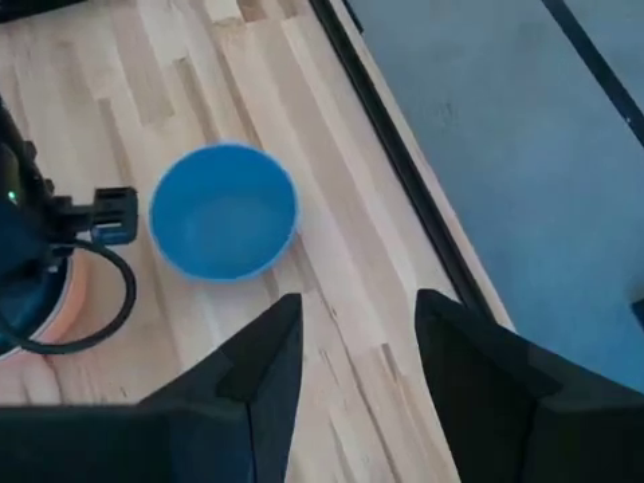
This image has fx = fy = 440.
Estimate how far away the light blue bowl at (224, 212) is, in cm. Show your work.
True span ≈ 14.7 cm
Edges: (224, 144), (224, 281)
Span in pixels = 281 - 144 = 137 px
Distance from the camera = focal length · true span / span in pixels = 440 · 14.7 / 137 = 47.2 cm
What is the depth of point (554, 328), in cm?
128.2
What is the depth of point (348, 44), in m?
0.588
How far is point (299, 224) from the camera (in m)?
0.516
